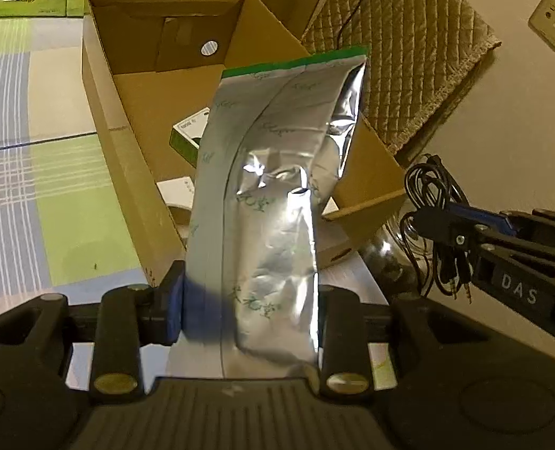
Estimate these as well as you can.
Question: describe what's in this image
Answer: A black gripper is at a shiny silver pouch with a green top edge, in front of an open cardboard box on a striped and checked cloth, with a bundled dark cable off to the right.

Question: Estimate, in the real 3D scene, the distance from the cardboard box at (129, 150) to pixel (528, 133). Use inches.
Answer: ~28.6 inches

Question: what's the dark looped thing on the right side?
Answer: It's a bundled-up dark cable or cord.

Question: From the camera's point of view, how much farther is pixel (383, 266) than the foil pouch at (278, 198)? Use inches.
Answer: ~23.9 inches

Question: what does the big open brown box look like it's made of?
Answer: Cardboard

